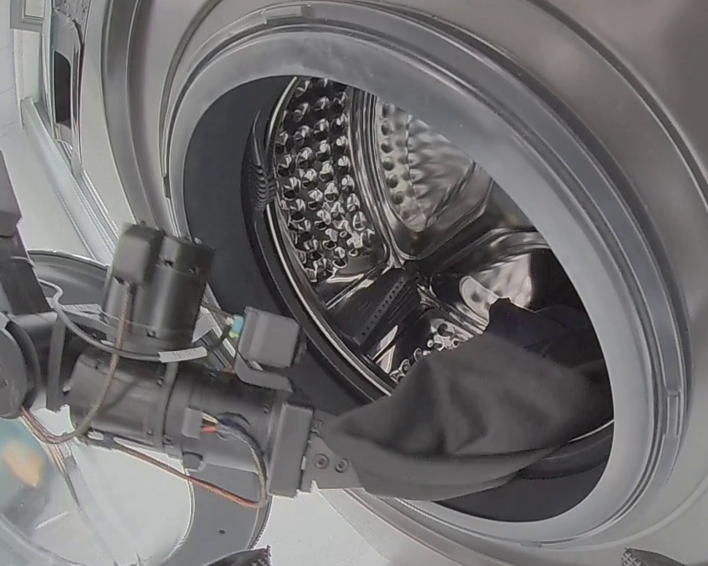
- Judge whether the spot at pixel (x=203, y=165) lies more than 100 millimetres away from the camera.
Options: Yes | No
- Yes
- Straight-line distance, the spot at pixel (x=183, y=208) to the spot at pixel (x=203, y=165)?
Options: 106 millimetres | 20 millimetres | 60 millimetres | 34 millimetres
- 34 millimetres
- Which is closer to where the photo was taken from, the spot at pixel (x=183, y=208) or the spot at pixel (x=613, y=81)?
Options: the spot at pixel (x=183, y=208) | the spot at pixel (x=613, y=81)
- the spot at pixel (x=613, y=81)
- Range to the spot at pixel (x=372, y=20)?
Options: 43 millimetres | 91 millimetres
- 91 millimetres
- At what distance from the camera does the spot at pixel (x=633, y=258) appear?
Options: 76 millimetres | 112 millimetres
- 76 millimetres
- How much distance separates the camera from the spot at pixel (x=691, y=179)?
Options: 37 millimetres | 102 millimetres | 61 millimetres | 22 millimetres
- 61 millimetres
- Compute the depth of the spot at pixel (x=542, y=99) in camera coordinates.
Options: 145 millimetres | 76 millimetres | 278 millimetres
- 76 millimetres
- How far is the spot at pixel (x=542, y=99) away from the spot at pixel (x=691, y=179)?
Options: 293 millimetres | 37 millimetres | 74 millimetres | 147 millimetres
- 37 millimetres
